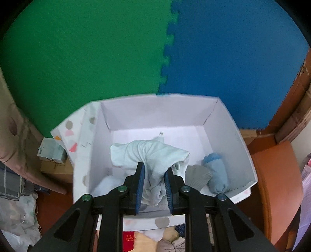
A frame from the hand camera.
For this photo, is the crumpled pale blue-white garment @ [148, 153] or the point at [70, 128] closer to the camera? The crumpled pale blue-white garment @ [148, 153]
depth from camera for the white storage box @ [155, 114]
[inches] 11.4 inches
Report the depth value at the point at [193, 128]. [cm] 34.2 centimetres
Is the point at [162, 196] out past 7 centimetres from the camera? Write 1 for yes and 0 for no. 1
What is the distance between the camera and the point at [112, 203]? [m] 0.061 metres
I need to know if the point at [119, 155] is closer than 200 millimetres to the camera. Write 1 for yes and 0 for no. 1
